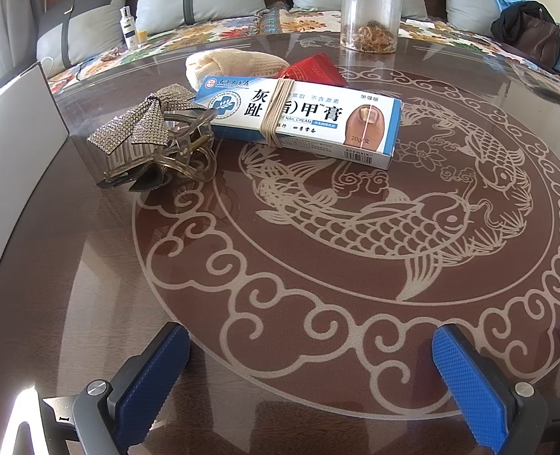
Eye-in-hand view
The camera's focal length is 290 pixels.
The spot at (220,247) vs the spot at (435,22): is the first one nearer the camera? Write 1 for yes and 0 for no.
1

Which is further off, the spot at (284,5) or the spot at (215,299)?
the spot at (284,5)

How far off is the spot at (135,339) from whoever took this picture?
about 0.118 m

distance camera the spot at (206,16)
about 0.855 m

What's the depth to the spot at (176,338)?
about 0.102 m

